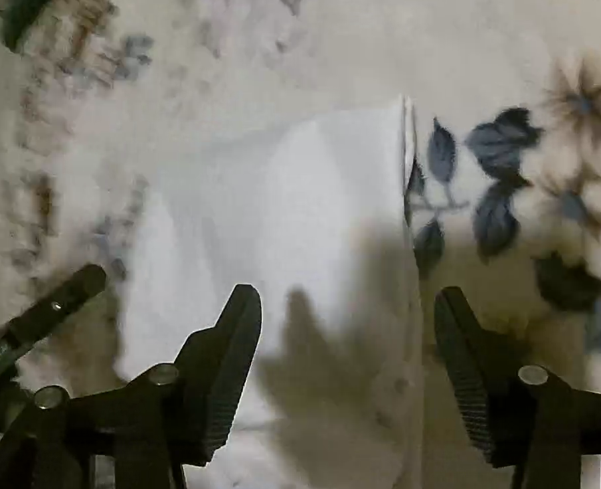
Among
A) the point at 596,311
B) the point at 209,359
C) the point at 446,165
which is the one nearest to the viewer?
the point at 209,359

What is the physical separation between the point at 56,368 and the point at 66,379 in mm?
35

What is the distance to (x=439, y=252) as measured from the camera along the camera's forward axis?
0.17 meters

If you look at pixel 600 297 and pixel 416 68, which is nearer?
pixel 600 297

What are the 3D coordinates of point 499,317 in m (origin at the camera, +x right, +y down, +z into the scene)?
(0.080, 0.032, 0.152)

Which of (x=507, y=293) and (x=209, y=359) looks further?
(x=507, y=293)

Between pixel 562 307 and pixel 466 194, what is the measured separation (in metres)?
0.06

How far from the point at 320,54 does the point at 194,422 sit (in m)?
0.20

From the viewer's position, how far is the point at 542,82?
133mm

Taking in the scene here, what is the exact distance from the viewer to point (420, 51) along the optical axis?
0.17 m

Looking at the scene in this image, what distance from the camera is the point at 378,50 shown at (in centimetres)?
18.6

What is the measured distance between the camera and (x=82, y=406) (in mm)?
74

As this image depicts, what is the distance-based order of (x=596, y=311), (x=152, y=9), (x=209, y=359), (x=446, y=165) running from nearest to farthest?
(x=209, y=359) → (x=596, y=311) → (x=446, y=165) → (x=152, y=9)

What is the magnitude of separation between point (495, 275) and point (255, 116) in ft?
0.56

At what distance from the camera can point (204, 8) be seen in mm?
294

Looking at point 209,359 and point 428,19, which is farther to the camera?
point 428,19

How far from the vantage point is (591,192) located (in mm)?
123

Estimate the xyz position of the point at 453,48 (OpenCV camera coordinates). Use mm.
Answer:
(68, -87, 159)

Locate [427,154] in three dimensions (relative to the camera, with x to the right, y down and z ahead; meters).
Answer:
(0.056, -0.039, 0.171)

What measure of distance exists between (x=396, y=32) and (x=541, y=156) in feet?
0.32

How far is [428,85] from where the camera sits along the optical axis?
6.63 inches

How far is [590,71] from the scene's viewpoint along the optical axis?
0.388 feet

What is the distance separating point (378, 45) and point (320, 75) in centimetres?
3.8
